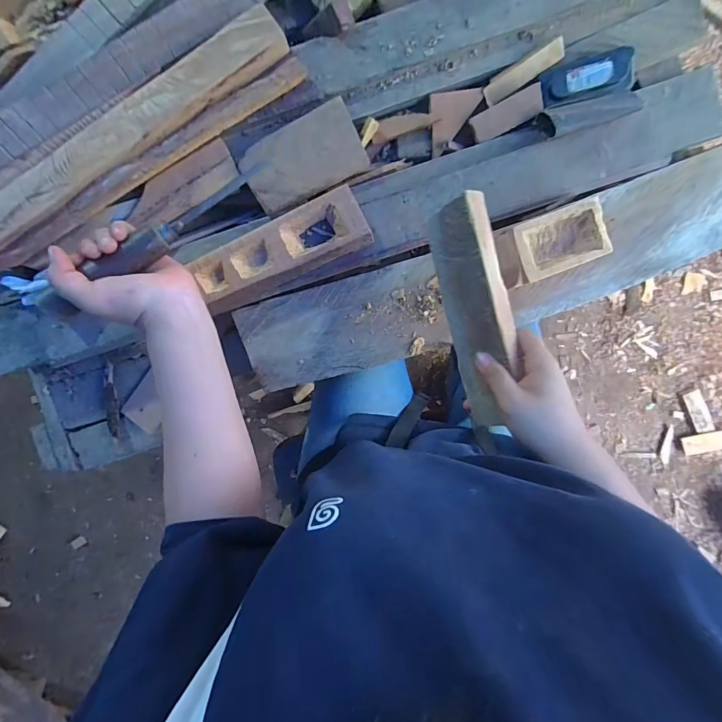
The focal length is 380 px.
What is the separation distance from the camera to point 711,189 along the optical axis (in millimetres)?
457

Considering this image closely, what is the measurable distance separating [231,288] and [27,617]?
155.4cm

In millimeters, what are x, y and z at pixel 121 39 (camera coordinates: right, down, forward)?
(-274, -368, 436)

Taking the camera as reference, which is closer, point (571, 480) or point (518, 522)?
point (518, 522)

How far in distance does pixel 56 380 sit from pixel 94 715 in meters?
0.47

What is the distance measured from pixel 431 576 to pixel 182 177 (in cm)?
49.3

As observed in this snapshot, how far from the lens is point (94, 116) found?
0.44 metres

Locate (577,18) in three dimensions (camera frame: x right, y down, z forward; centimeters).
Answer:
(25.7, -40.5, 45.0)

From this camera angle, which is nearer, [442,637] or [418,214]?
[442,637]

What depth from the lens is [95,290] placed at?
0.32 m

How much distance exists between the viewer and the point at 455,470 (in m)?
0.29

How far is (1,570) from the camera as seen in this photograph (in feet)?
3.99

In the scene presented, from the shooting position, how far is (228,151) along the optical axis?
0.46 meters

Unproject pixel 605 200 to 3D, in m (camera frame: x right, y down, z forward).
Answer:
(0.296, -0.195, 0.460)

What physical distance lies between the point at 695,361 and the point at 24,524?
2164 mm

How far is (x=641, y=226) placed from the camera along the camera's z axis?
462 mm

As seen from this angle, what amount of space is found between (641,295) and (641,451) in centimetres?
46.9

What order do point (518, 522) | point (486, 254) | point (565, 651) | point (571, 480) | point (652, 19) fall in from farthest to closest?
point (652, 19), point (486, 254), point (571, 480), point (518, 522), point (565, 651)

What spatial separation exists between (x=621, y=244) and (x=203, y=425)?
0.52 meters

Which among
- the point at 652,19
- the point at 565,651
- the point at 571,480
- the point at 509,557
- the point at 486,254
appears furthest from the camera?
the point at 652,19

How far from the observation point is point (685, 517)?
1172 mm

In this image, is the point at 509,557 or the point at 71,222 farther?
the point at 71,222

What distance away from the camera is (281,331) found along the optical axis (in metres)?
0.48
